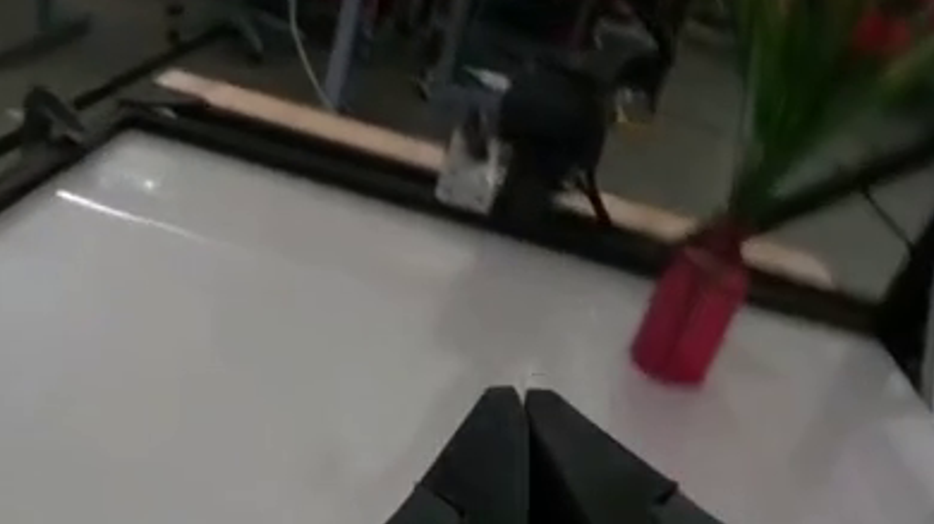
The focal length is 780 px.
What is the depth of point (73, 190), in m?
0.584
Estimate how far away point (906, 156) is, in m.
0.647
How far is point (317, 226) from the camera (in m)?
0.637
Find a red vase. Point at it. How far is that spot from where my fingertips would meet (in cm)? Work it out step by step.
Where the fingertips would meet: at (532, 432), depth ~ 11.0 cm
Red vase: at (702, 285), depth ~ 54.5 cm
Forward = object depth - fingertip depth = 54.5 - 11.0 = 43.5 cm
Right of the fingertips ~ 16.0 cm
Down from the fingertips ~ -2.7 cm
Straight-line distance = sqrt(forward**2 + right**2 + down**2) = sqrt(43.5**2 + 16.0**2 + (-2.7)**2) = 46.4 cm
